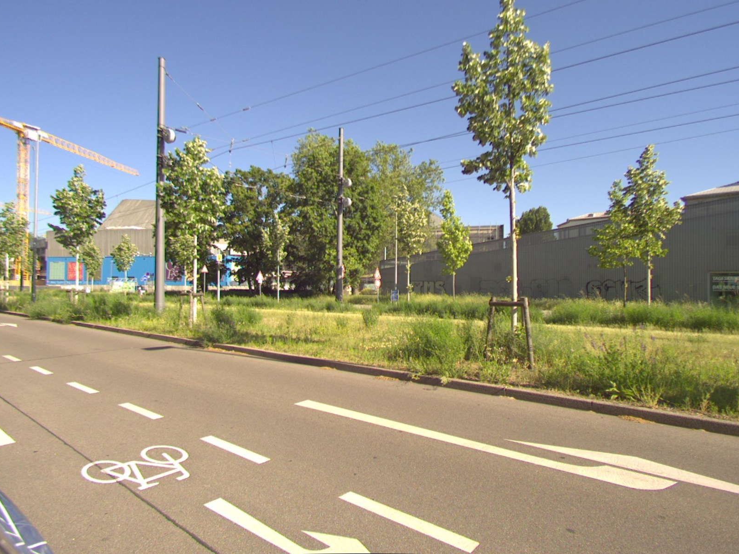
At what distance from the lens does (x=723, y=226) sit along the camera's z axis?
2996 cm

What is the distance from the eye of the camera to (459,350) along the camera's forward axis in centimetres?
762

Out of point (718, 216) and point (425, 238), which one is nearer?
point (425, 238)

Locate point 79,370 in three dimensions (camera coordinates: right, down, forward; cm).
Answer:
(-504, 158, 796)

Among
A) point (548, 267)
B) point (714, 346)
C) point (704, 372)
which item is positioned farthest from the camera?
point (548, 267)

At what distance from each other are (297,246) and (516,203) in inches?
2190

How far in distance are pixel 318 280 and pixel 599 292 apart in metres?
25.7

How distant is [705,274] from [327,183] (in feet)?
118

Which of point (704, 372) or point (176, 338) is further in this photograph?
point (176, 338)

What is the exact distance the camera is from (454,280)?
44.1m

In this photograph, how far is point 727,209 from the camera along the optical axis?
29.8 meters

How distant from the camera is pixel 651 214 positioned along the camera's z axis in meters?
15.5

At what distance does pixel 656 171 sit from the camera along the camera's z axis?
15932 mm

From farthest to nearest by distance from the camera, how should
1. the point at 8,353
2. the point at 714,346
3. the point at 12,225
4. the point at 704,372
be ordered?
the point at 12,225, the point at 8,353, the point at 714,346, the point at 704,372

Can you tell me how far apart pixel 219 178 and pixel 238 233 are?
40785 millimetres

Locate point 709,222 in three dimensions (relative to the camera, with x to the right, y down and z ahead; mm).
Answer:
(22354, -3505, 30541)

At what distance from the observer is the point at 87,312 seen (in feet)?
55.0

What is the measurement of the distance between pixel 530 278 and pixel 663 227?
2355 centimetres

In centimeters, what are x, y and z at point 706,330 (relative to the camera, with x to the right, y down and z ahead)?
(935, 144, 1287)

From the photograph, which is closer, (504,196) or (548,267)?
(504,196)

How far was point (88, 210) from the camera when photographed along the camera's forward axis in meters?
20.1

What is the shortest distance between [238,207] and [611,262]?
41815mm

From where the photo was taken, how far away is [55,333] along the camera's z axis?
14.0 meters
